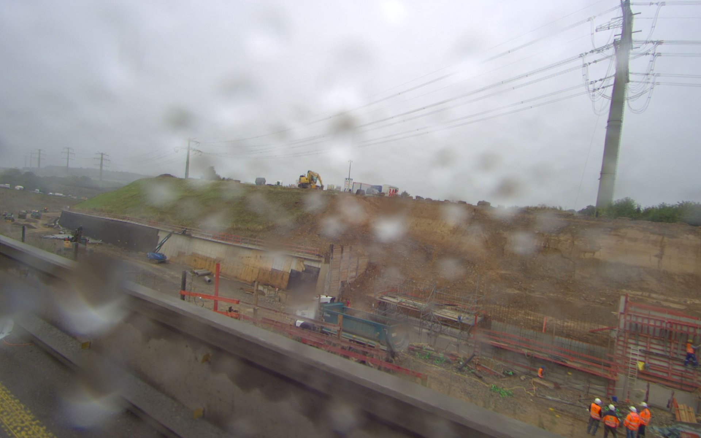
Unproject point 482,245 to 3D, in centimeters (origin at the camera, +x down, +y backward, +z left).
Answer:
(233, -5236, -1890)

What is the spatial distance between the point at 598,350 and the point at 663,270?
22.5 meters

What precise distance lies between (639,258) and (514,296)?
1793 centimetres

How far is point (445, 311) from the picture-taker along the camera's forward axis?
33411mm

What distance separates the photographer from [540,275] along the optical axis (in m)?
48.0

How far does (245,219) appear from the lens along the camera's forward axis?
6592 centimetres

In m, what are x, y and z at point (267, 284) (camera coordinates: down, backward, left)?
(7.29, -48.82, 11.40)

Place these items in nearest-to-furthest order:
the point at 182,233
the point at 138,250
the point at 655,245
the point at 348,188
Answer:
the point at 655,245 < the point at 182,233 < the point at 348,188 < the point at 138,250

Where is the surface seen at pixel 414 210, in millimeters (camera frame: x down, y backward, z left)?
(-3059, -63602, -11107)

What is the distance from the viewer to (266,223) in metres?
61.1

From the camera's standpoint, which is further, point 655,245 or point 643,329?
point 655,245

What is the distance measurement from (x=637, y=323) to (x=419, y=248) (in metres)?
31.0

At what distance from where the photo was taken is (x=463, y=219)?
58.3 metres

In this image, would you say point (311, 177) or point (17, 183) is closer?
point (17, 183)

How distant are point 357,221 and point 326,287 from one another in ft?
46.5

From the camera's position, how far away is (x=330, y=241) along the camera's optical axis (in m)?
50.8

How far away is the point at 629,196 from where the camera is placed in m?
60.1

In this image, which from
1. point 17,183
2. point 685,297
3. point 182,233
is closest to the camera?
point 17,183

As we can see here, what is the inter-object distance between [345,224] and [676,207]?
188 feet

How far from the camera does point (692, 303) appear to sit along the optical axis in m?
38.6

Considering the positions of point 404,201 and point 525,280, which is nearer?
point 525,280

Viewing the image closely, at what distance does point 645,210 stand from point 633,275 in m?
20.2

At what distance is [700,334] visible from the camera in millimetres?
24140
